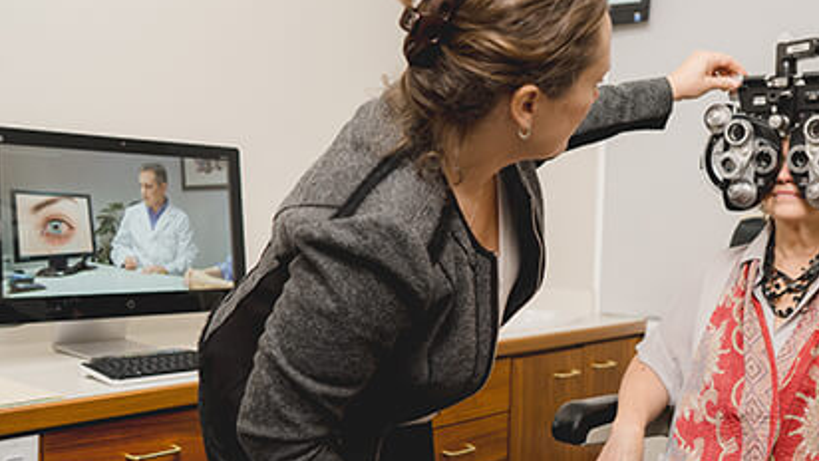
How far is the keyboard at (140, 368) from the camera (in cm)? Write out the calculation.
Endpoints: (84, 370), (198, 359)
Physical span ≈ 19.9 cm
Apparent span = √((198 − 84)² + (370 − 359)²) = 115 px
Focal length ≈ 860 px
Distance from the camera = focal length × physical span ÷ apparent span = 860 × 19.9 ÷ 115 = 148.8 cm
